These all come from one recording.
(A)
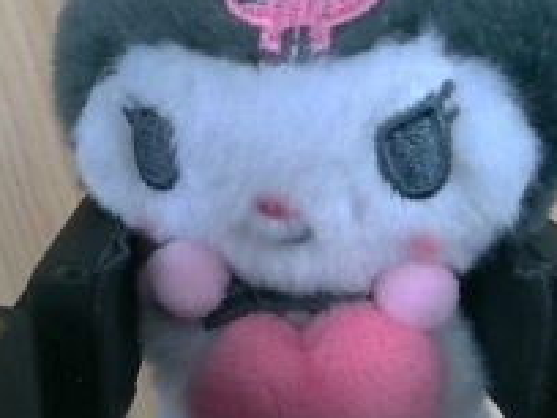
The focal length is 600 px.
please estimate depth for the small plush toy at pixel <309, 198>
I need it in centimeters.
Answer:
Roughly 7.3 cm.
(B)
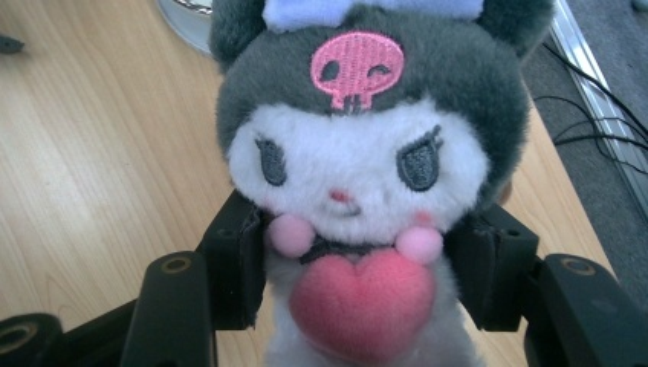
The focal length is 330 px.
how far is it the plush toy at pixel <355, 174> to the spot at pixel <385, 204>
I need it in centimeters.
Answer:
Roughly 1.0 cm.
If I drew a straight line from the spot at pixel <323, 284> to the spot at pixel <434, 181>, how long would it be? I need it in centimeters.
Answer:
Roughly 3.4 cm.
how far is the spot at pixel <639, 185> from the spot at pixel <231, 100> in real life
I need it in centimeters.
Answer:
Roughly 134.0 cm.
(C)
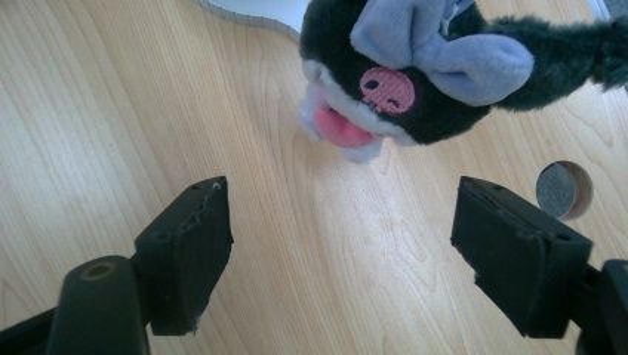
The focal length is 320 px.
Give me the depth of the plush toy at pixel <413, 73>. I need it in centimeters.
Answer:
Roughly 11.3 cm.
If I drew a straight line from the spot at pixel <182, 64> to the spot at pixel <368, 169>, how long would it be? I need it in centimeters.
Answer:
Roughly 16.0 cm.
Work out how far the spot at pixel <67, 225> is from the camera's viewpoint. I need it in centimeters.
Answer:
Roughly 23.2 cm.
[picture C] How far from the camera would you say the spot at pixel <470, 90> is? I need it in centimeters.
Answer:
Roughly 10.3 cm.
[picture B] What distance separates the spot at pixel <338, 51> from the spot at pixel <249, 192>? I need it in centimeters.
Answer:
Roughly 3.9 cm.
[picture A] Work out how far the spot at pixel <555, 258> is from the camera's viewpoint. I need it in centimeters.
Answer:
Roughly 7.8 cm.
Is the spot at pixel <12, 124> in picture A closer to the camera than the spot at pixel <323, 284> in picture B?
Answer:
No.
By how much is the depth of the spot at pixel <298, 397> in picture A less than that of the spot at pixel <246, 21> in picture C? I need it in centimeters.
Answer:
16.9 cm.
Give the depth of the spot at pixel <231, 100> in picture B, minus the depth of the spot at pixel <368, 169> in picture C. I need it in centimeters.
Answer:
-17.2 cm.
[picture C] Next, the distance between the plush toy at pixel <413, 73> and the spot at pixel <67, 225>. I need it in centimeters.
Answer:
Roughly 25.5 cm.
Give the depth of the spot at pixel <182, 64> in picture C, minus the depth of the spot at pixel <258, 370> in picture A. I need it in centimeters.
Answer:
16.6 cm.
